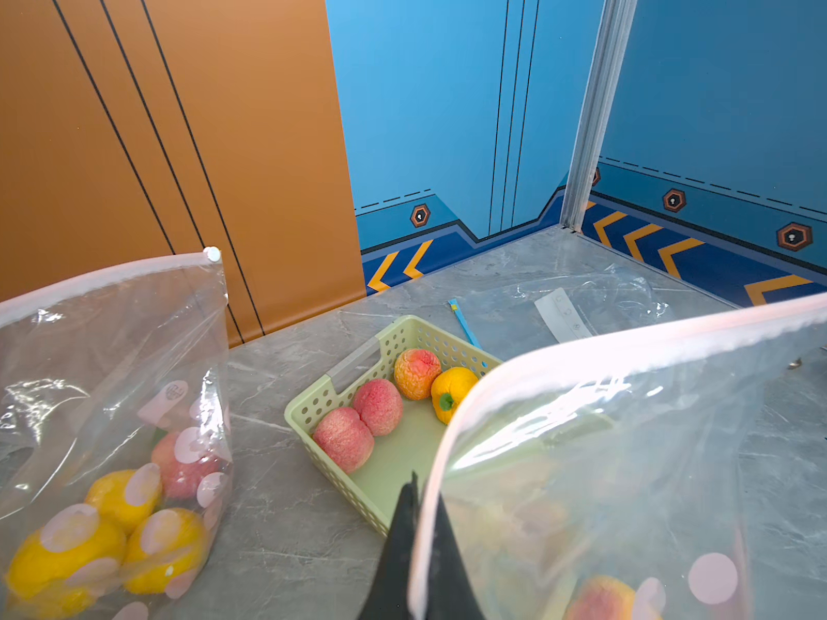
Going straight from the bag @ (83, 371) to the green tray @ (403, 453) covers 30 centimeters.
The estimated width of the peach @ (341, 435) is 6 centimeters.
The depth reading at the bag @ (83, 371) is 25 centimeters.
